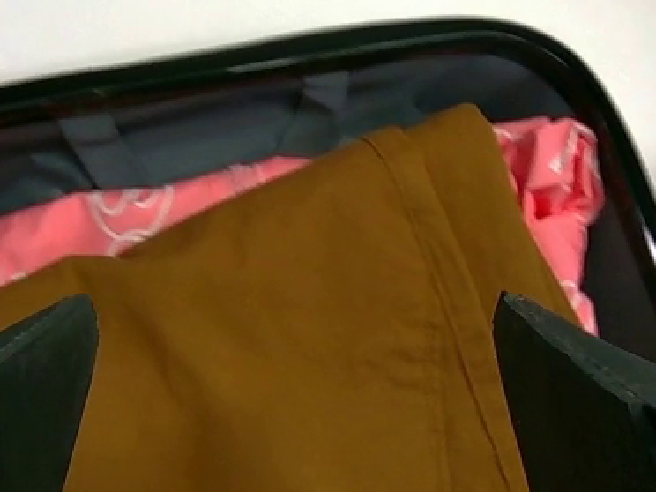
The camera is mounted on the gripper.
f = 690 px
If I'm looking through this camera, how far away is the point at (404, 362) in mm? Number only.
307
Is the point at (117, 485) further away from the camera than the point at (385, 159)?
No.
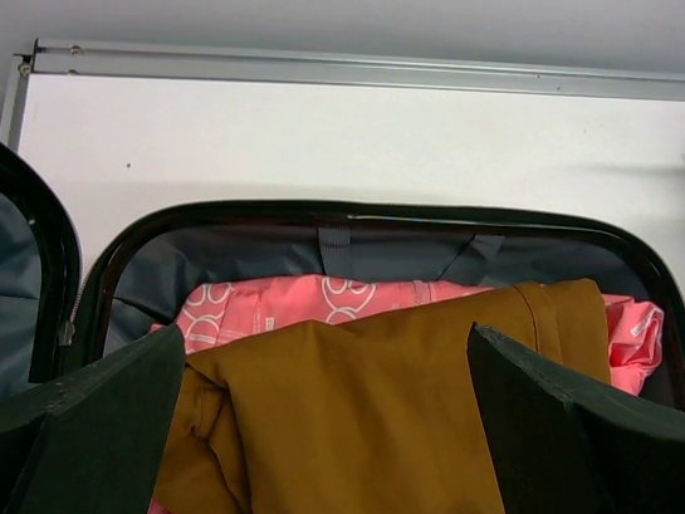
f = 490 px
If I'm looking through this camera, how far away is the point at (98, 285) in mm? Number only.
305
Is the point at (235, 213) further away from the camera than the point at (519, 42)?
No.
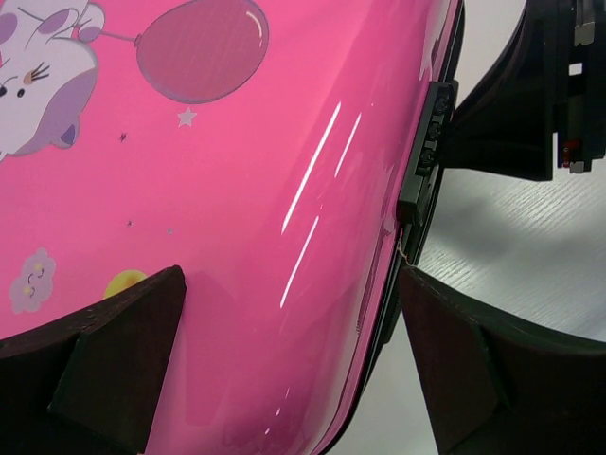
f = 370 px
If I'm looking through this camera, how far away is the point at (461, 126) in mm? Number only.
229
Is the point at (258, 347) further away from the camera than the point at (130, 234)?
No.
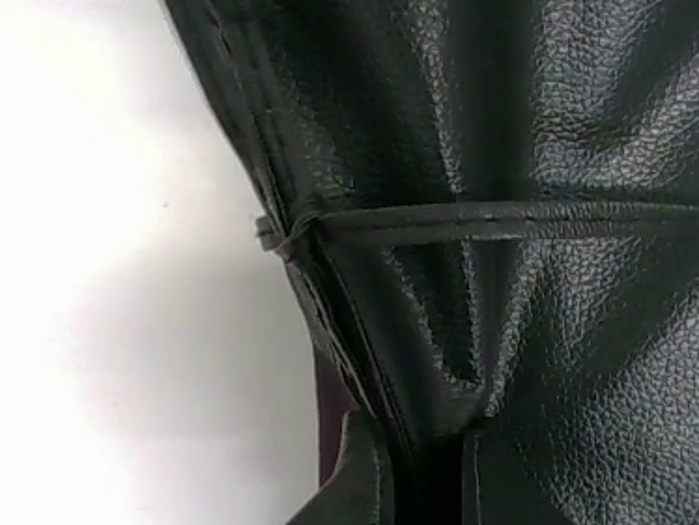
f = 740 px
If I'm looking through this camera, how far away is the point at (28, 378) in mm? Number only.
169
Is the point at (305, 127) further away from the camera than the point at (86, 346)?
No.
